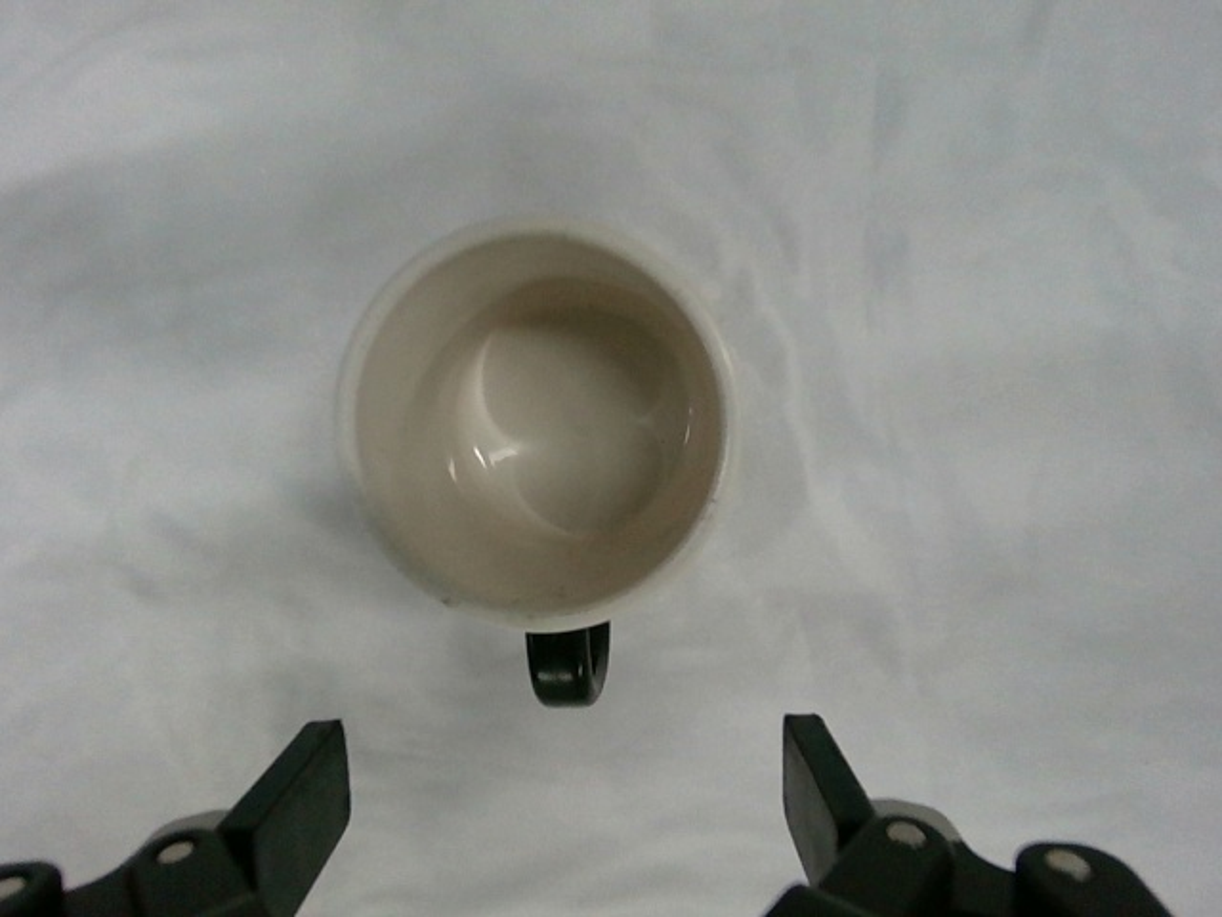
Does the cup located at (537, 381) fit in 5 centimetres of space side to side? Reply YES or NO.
NO
